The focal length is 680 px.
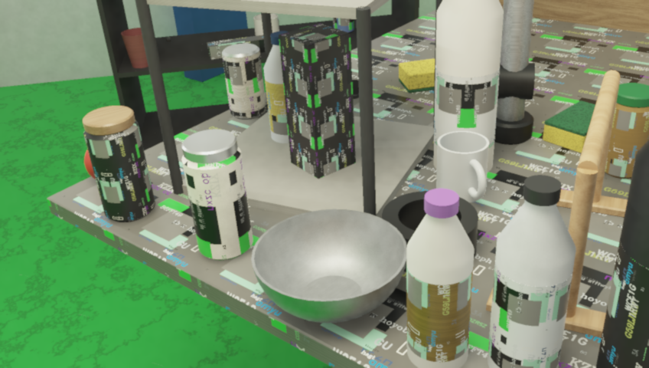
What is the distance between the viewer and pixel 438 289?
24.01 inches

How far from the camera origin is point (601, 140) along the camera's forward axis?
656 millimetres

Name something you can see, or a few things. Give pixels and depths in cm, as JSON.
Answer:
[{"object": "can", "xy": [244, 80], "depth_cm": 117.5}, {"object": "bowl", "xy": [330, 264], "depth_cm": 81.1}, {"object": "bottle", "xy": [532, 281], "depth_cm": 57.6}, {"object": "box", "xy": [318, 98], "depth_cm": 92.8}]

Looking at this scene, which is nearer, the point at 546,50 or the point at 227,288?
the point at 227,288

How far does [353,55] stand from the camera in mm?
1477

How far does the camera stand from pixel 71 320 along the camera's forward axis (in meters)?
1.823

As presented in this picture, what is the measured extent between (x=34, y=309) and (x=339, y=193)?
50.60 inches

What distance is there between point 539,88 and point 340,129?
0.480 m

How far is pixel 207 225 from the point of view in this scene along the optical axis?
0.816 m

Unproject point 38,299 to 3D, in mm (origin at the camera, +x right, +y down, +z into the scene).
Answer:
(-808, 326, 1910)

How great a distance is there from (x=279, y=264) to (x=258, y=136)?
1.242 feet

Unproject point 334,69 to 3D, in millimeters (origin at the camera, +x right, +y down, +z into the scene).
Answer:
(13, -157, 926)

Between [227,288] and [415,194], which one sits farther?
[415,194]

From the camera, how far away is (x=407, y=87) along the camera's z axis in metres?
1.276

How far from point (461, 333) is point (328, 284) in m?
0.191

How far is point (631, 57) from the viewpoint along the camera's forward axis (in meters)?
1.363

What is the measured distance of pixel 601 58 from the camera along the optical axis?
136.9cm

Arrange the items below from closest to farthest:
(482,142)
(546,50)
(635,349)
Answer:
(635,349)
(482,142)
(546,50)
